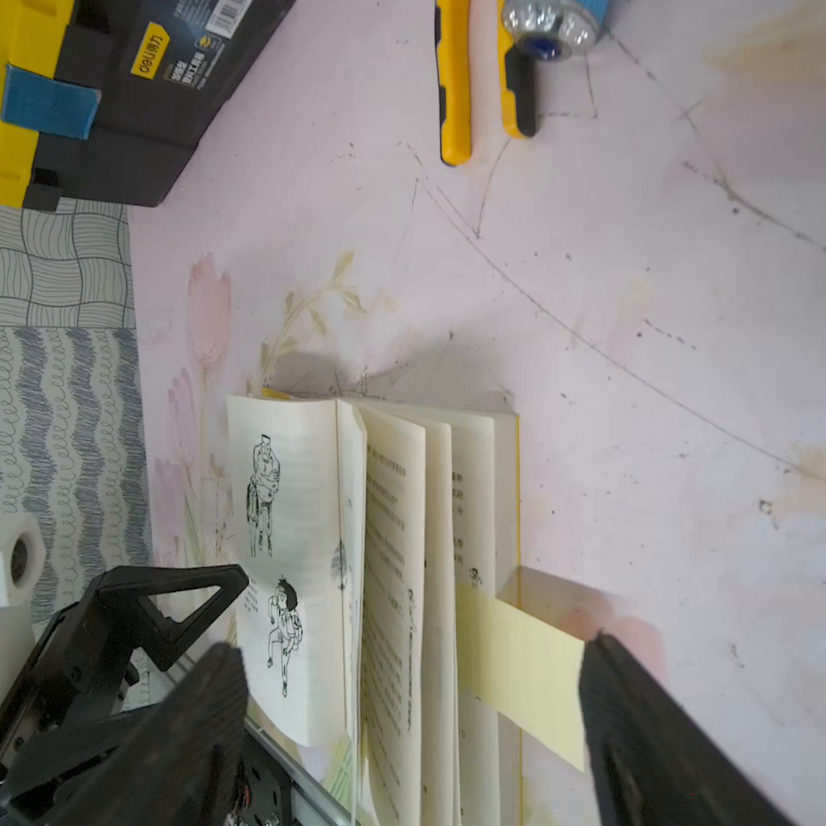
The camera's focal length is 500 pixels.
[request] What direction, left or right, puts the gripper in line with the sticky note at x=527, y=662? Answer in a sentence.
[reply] The side of the gripper that the sticky note at x=527, y=662 is on is the right.
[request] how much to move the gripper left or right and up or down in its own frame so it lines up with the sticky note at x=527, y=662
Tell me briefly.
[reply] It's 5.3 centimeters right and 11.9 centimeters down.
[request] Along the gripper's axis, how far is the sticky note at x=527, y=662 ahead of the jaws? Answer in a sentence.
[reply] Only counting the approach direction, the sticky note at x=527, y=662 is forward of the fingertip plane by 8.7 centimeters.
